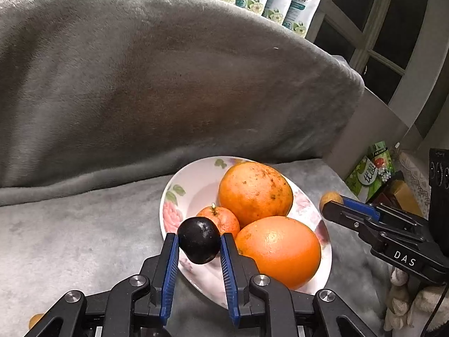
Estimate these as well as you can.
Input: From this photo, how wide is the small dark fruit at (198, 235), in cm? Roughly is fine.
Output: 2 cm.
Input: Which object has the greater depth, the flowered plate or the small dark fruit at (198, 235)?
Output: The flowered plate.
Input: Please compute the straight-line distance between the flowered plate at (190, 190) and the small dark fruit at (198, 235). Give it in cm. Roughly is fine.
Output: 10 cm.
